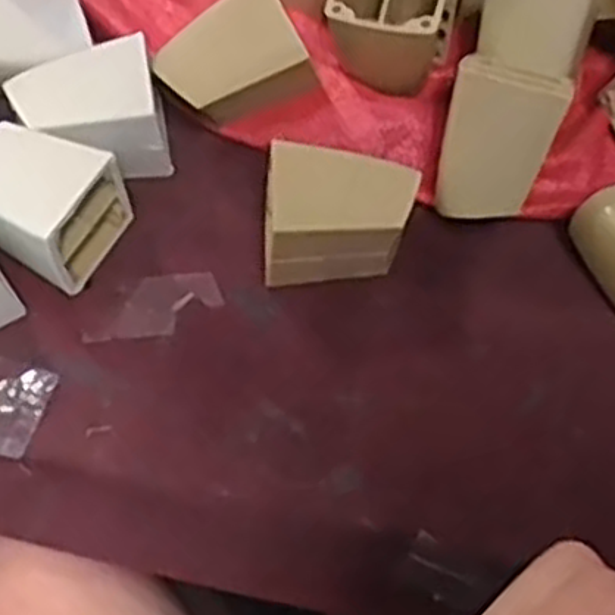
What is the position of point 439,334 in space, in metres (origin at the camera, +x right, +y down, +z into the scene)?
(0.067, 0.014, 0.503)

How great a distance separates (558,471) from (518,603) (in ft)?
0.701

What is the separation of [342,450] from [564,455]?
10.5 centimetres

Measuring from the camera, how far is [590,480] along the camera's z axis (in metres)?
0.465

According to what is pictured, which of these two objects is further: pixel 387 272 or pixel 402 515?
pixel 387 272

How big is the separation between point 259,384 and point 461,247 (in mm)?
131

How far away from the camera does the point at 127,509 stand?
0.468m

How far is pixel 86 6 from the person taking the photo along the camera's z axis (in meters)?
0.519

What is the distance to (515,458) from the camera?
1.549 feet

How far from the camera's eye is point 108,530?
477 millimetres

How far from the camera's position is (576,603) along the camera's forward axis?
0.251 meters

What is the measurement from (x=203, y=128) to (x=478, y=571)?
0.880 feet

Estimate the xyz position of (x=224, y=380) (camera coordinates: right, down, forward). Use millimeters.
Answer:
(-41, 35, 479)

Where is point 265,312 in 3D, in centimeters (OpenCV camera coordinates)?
(-2.1, 0.2, 49.7)

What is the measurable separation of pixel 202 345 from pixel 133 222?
3.13 inches

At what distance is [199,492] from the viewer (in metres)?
0.457

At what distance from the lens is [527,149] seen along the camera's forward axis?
0.469 m

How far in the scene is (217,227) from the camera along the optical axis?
52.2 cm

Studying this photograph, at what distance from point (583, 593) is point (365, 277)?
27.0cm
